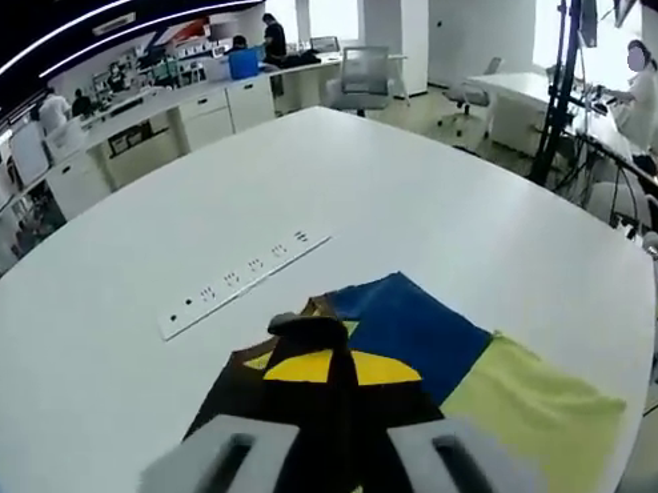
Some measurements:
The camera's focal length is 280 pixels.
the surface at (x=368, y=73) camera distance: 2.3 m.
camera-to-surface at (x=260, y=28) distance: 4.8 m.
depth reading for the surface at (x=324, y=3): 4.0 m.
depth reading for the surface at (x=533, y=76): 2.3 m.
